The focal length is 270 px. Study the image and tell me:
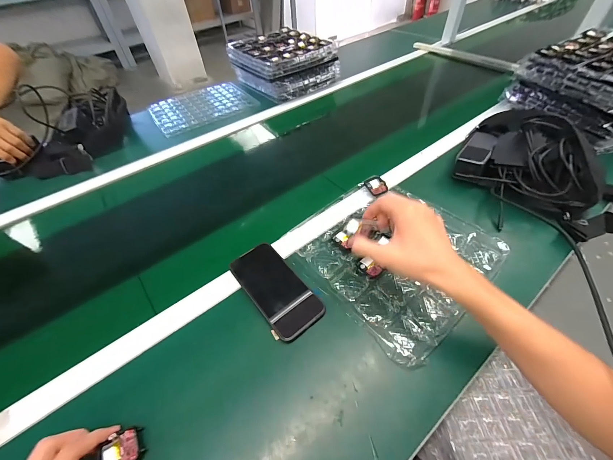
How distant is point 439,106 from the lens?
4.204 feet

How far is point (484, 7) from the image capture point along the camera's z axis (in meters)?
1.732

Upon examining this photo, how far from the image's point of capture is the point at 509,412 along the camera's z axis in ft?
2.734

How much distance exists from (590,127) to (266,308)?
81.3 cm

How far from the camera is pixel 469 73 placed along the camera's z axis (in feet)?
3.523

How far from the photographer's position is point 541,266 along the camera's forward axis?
46.9 cm

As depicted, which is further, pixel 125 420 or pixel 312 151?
pixel 312 151

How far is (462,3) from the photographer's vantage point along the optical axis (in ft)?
3.513

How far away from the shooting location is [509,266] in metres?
0.493

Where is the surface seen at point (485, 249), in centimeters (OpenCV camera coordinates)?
(29.9, 3.2, 45.4)

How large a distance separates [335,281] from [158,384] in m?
0.274

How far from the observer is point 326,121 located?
1000 millimetres

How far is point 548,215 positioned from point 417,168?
25.5 cm

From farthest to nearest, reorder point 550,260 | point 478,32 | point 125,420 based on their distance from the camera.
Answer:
point 478,32 → point 550,260 → point 125,420

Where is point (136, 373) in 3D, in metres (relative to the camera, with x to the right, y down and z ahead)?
(-0.220, 0.187, 0.354)

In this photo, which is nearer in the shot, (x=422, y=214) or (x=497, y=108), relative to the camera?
(x=422, y=214)

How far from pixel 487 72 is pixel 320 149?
2.194ft

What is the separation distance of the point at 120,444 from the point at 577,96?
1.044 m

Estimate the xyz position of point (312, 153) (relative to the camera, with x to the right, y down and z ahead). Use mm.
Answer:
(24, -290, 1031)

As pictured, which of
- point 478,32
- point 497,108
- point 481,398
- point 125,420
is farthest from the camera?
point 478,32

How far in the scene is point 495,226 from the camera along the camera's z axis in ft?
1.636

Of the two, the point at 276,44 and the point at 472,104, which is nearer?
the point at 276,44

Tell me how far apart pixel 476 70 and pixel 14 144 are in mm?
1458
